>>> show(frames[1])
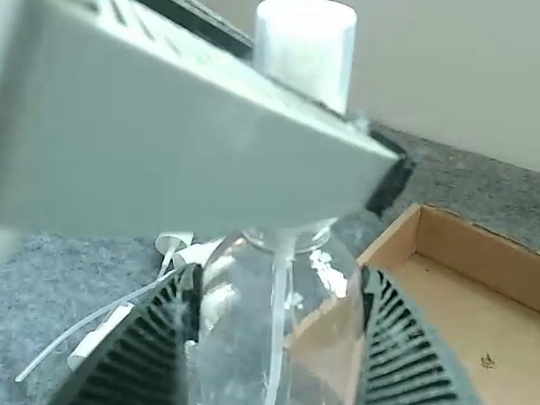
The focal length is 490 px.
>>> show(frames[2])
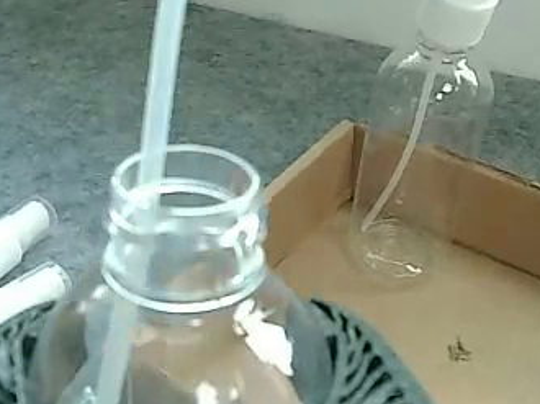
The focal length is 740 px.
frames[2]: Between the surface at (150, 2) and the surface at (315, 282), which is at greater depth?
surface at (150, 2)
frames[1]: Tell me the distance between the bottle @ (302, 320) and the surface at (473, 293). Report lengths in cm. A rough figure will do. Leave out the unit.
24
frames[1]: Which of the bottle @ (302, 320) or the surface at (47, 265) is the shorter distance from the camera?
bottle @ (302, 320)
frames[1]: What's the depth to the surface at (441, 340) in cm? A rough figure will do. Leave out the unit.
9
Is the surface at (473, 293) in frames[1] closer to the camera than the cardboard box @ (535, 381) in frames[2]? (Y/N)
N
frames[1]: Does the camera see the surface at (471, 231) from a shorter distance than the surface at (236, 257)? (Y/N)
N
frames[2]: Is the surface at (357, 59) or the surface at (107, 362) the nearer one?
surface at (107, 362)
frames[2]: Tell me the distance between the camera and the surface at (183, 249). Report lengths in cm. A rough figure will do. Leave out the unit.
10
